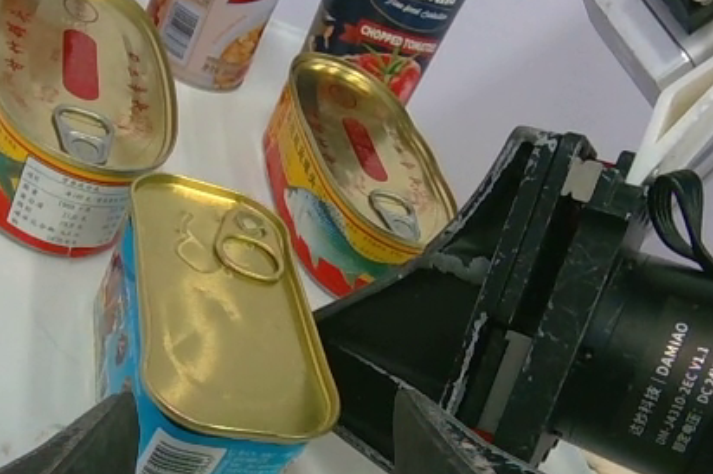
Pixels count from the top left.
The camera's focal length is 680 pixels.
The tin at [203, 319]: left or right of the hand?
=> left
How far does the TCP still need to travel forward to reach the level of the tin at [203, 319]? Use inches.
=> 1.3
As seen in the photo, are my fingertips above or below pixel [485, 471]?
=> above
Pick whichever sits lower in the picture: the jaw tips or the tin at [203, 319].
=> the jaw tips
